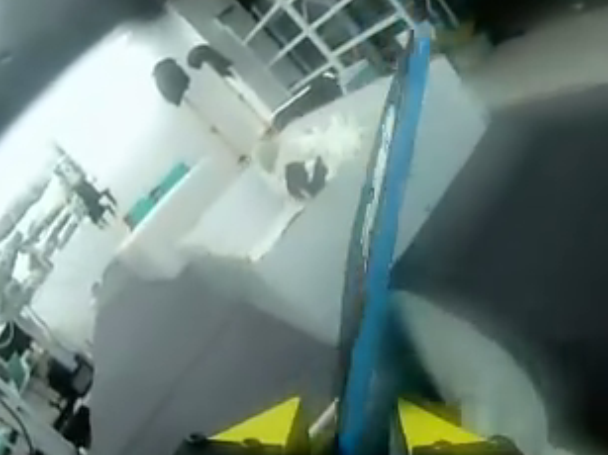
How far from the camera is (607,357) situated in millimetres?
159

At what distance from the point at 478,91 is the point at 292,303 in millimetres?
2771

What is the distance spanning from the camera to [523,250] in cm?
25.8

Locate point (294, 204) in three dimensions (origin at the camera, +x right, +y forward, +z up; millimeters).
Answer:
(-14, 576, 31)

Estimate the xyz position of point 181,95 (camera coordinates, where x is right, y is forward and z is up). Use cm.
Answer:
(-139.2, 437.9, 146.2)

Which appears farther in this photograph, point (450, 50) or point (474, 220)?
point (450, 50)

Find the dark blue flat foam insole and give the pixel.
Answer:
[371,224]

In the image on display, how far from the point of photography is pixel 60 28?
3.859m

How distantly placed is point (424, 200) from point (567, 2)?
3707mm

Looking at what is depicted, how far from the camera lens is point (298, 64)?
16.790 ft

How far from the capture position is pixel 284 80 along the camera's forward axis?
5.091 m

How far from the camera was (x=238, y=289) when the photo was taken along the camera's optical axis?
1.645 ft

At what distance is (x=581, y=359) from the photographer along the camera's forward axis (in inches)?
6.72

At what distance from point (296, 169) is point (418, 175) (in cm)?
19.5

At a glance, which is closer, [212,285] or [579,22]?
[212,285]

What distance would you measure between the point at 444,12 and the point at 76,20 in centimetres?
399.5

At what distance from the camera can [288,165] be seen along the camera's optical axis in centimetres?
53.6

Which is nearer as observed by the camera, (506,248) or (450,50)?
(506,248)
